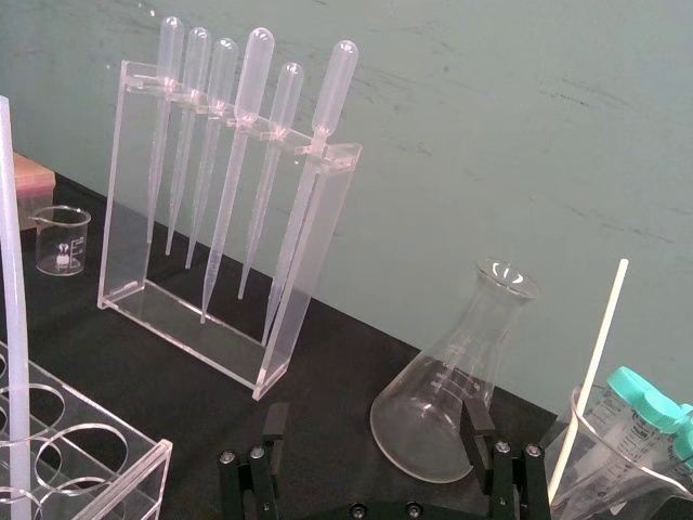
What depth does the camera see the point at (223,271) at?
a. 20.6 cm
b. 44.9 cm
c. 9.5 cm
b

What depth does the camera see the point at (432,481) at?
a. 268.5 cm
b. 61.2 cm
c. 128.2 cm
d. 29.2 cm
d

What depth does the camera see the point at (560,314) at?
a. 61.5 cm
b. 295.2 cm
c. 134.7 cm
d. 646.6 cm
a

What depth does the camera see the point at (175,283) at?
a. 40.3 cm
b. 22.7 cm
a

